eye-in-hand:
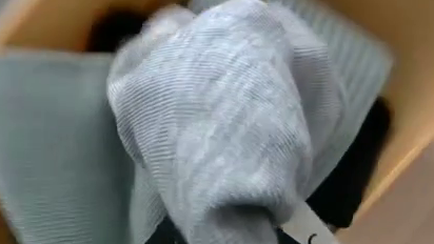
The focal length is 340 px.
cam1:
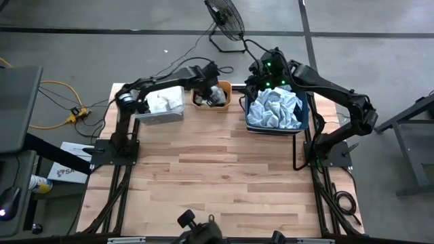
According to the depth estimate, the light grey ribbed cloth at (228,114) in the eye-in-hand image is 77 millimeters from the camera.
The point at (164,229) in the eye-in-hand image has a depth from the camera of 73 millimeters.
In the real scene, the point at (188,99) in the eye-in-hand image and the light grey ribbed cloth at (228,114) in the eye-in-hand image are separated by 11 millimeters, point to point.
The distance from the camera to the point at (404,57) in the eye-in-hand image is 158 millimeters.
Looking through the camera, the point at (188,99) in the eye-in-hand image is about 80 millimeters away.
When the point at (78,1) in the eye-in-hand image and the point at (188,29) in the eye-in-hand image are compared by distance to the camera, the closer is the point at (188,29) in the eye-in-hand image.
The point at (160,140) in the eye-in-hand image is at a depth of 81 millimeters.
